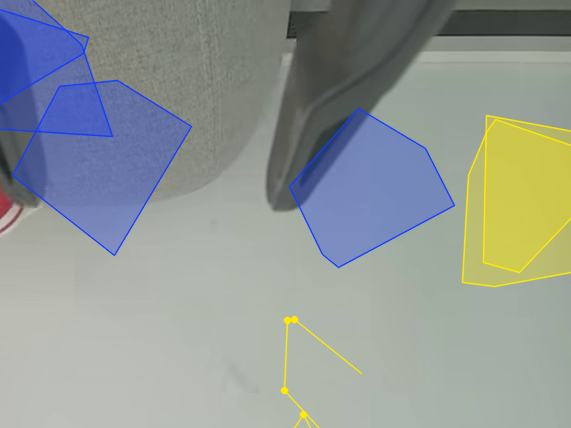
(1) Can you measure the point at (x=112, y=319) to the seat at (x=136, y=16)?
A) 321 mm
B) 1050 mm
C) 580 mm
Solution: A) 321 mm
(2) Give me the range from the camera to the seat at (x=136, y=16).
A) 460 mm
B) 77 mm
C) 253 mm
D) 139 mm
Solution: C) 253 mm
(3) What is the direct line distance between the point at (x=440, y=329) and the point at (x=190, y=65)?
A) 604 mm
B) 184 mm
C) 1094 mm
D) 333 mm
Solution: D) 333 mm
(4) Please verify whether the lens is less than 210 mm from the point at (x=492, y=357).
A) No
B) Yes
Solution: A) No
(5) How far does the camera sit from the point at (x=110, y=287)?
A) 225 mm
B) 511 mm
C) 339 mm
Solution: B) 511 mm
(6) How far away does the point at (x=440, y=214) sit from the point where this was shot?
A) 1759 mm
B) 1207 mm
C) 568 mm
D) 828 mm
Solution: C) 568 mm
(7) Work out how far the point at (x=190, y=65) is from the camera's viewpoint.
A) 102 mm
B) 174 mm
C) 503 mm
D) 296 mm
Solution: D) 296 mm
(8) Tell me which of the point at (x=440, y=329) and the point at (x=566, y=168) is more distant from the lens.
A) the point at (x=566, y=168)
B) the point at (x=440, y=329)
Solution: A) the point at (x=566, y=168)
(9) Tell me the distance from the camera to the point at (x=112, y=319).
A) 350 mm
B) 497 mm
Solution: B) 497 mm
